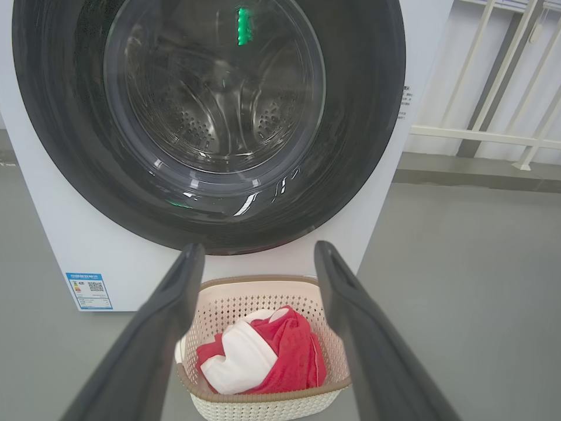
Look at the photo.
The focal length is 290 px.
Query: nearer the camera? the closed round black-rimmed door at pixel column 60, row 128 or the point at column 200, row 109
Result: the closed round black-rimmed door at pixel column 60, row 128
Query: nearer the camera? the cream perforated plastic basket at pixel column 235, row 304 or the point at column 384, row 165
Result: the point at column 384, row 165
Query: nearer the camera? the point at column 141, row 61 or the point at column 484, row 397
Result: the point at column 141, row 61
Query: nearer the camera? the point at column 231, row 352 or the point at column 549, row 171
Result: the point at column 231, row 352
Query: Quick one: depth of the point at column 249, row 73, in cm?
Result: roughly 39.1 cm
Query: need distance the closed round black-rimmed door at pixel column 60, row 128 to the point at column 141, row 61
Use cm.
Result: roughly 14.1 cm
